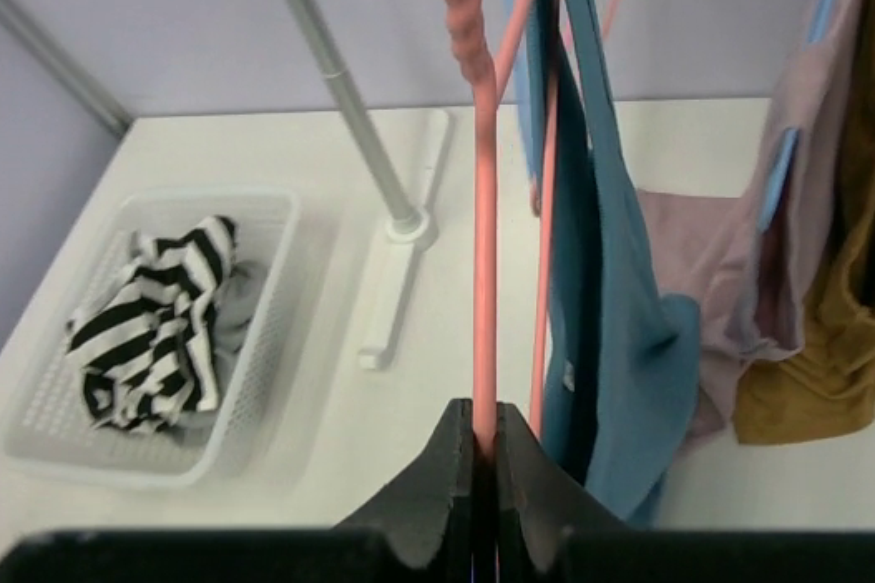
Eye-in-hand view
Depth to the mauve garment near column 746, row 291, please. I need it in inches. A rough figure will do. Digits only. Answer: 18
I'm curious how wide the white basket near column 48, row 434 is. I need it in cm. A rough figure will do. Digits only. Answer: 25
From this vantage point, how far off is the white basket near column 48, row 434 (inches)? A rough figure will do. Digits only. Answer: 27
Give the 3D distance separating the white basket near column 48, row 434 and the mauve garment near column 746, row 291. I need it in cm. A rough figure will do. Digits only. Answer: 71
